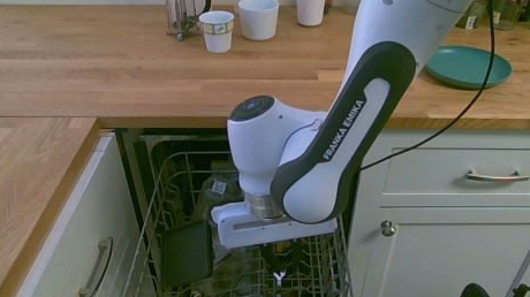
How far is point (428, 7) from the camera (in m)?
0.479
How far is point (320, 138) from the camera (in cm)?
53.8
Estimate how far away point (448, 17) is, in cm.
49.2
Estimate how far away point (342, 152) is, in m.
0.538
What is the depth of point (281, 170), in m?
0.581
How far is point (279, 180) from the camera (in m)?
0.579
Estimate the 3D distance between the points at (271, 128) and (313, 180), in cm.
11.6
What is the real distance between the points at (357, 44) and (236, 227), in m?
0.373
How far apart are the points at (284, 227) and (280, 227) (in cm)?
0.6
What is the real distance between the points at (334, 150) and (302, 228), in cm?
25.5
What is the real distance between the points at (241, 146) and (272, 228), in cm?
17.9
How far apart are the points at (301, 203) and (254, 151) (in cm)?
11.6
